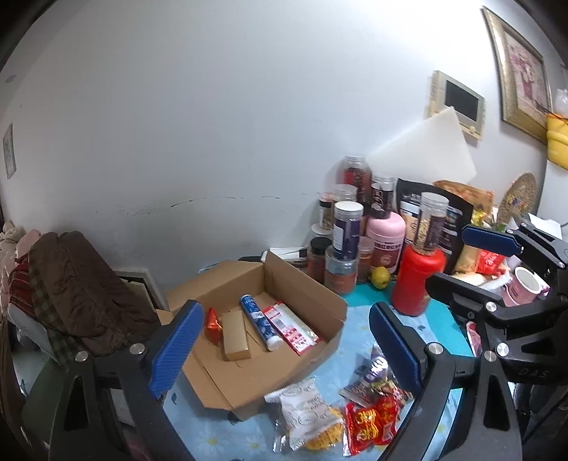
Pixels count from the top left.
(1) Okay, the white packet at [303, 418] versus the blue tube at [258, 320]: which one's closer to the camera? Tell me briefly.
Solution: the white packet
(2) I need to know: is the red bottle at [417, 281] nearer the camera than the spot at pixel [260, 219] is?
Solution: yes
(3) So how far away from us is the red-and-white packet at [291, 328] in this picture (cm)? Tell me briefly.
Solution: About 41.8 centimetres.
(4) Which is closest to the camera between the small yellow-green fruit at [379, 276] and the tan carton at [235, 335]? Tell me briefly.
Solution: the tan carton
